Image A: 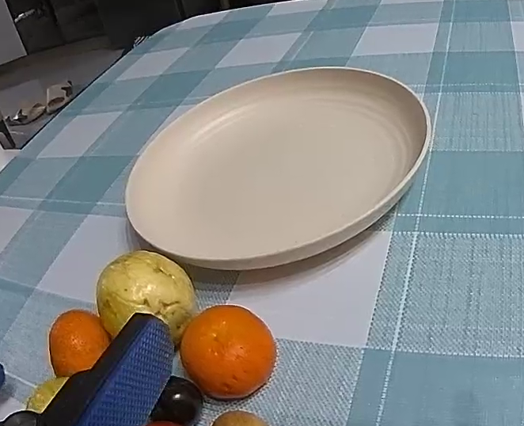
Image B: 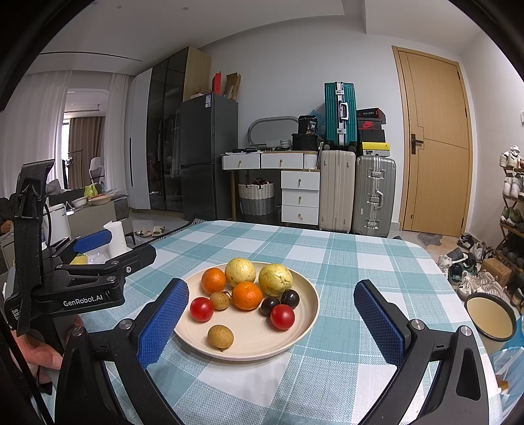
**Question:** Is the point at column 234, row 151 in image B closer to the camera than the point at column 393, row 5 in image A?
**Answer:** Nope.

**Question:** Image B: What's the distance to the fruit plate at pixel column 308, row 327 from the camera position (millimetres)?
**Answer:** 198

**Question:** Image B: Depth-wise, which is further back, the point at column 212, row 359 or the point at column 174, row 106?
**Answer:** point at column 174, row 106

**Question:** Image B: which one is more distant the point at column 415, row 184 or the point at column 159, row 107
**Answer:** point at column 159, row 107

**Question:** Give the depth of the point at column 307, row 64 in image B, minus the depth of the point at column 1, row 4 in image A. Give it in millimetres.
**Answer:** -895

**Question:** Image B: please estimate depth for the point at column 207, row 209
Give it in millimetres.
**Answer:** 2189

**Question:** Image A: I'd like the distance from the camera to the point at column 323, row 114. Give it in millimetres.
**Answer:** 347

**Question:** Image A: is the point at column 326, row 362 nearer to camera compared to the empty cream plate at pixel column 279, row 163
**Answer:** Yep.

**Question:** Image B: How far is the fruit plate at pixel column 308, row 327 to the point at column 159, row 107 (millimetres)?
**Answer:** 3079

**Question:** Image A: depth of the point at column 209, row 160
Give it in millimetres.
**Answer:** 350

